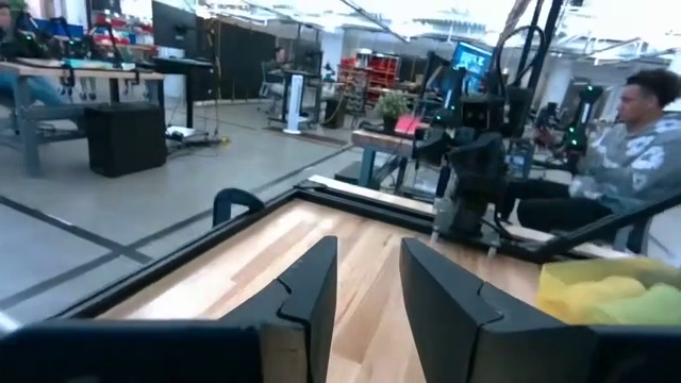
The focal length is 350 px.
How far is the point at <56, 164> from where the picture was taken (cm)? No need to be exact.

289 cm

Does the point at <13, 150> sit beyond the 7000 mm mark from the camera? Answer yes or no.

no

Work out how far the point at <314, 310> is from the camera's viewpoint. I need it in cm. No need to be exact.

6 cm

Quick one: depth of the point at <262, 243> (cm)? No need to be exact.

55 cm

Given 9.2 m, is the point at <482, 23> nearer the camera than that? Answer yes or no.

yes

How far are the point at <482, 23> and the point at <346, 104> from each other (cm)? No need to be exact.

190 cm

